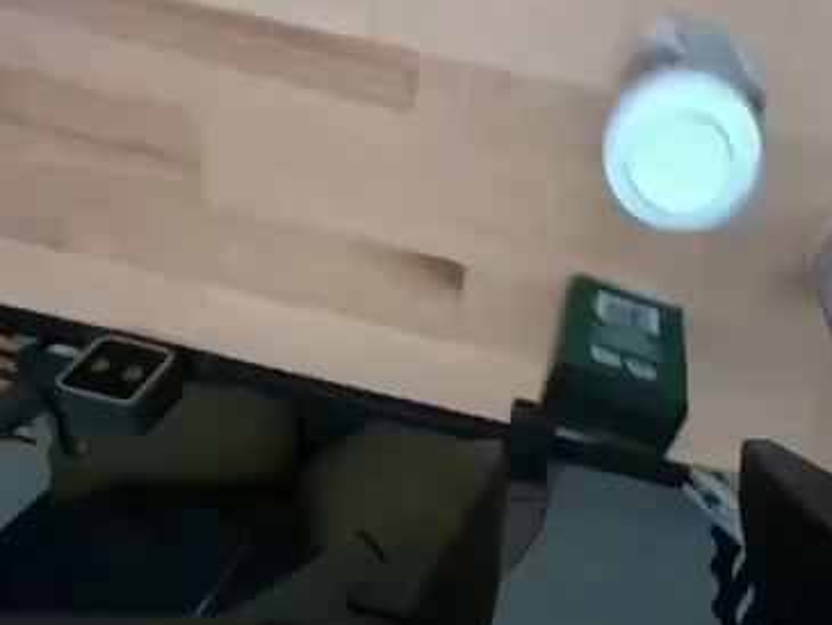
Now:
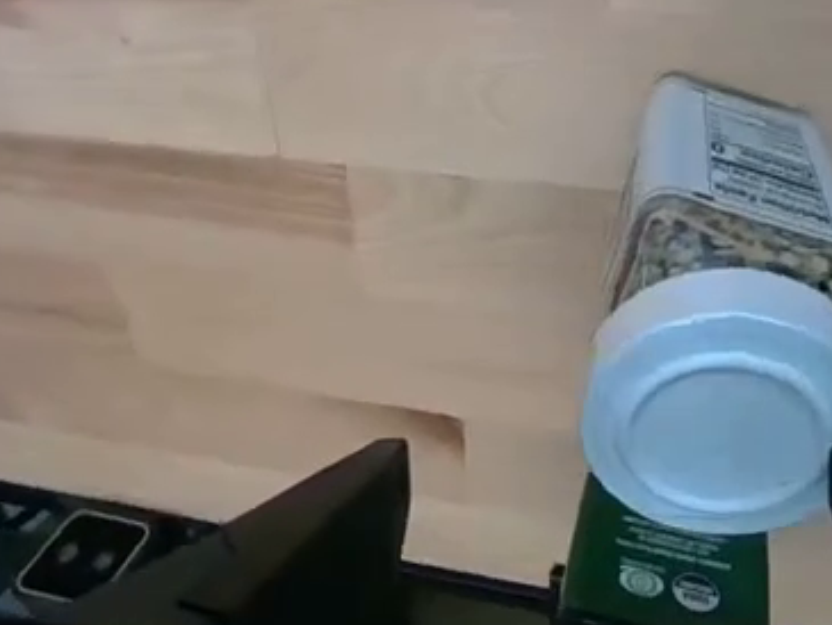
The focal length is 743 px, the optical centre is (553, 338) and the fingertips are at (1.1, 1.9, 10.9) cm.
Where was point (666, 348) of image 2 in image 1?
[662, 97]
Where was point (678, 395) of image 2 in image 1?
[663, 130]
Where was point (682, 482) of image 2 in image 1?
[655, 186]
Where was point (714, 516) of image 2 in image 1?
[668, 214]
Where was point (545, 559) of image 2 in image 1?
[508, 396]
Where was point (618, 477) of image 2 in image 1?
[622, 184]
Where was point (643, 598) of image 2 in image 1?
[608, 365]
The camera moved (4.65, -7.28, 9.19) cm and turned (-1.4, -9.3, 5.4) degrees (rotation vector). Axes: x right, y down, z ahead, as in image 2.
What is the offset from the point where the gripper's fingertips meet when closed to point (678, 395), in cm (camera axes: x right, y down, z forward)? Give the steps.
Match in image 1: (663, 130)
Lens distortion: small
With the camera's turn undone = (663, 130) rotated by (1.4, 9.3, -5.4) degrees = (769, 87)
Disparity in y = 87 - 395 = -308 px
Pixels from centre = 87 - 338 = -251 px
Depth = (focal length · move down - pixels from centre · move ahead) / disparity = (743 · (-7.28) - (-251) · 9.19) / (-308) = (-5409.04 - (-2306.69)) / (-308) = -3102.35 / (-308) = 10.1 cm
Right of the camera = (x - centre x) · depth / focal length = (678 - 553) · 10.1 / 743 = 1.7 cm
Down from the camera = (y - centre y) · depth / focal length = (395 - 338) · 10.1 / 743 = 0.8 cm
Offset = (right, down, depth) - fingertips = (1.7, 0.8, 10.1) - (1.1, 1.9, 10.9) = (0.6, -1.1, -0.8) cm
Between the fingers? maybe
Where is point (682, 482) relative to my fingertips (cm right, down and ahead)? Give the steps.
Match in image 1: (655, 186)
Lens distortion: small
With the camera's turn undone = (655, 186) rotated by (1.4, 9.3, -5.4) degrees = (766, 146)
Disparity in y = 146 - 482 = -336 px
Pixels from centre = 146 - 338 = -192 px
Depth = (focal length · move down - pixels from centre · move ahead) / disparity = (743 · (-7.28) - (-192) · 9.19) / (-336) = (-5409.04 - (-1764.48)) / (-336) = -3644.56 / (-336) = 10.8 cm
Right of the camera = (x - centre x) · depth / focal length = (682 - 553) · 10.8 / 743 = 1.9 cm
Down from the camera = (y - centre y) · depth / focal length = (482 - 338) · 10.8 / 743 = 2.1 cm
Offset = (right, down, depth) - fingertips = (1.9, 2.1, 10.8) - (1.1, 1.9, 10.9) = (0.8, 0.2, -0.1) cm
Between the fingers? yes
